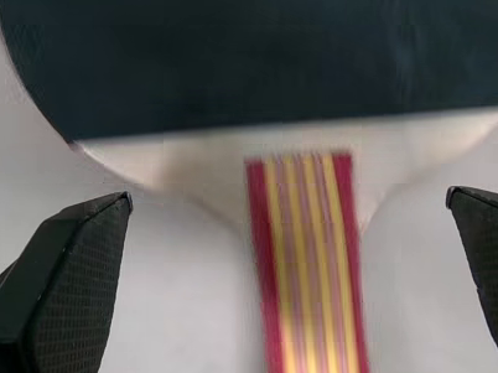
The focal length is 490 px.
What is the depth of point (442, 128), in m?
0.148
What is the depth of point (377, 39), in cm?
14.5
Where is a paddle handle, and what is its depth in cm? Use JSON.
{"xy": [310, 300], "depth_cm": 12.4}
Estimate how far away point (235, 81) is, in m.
0.142
